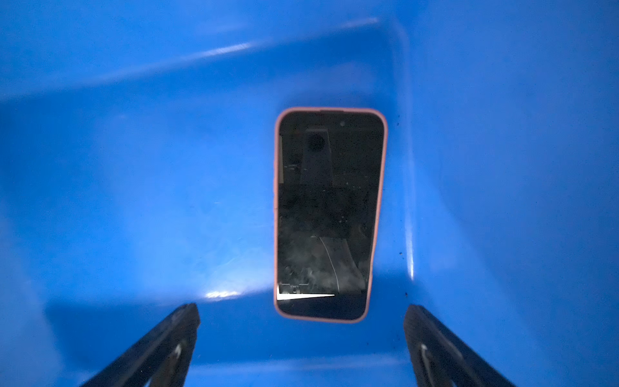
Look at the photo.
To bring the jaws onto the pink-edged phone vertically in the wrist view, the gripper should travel 10 millimeters up.
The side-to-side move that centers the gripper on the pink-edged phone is 17 millimeters right.
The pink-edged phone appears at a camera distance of 156 millimeters.
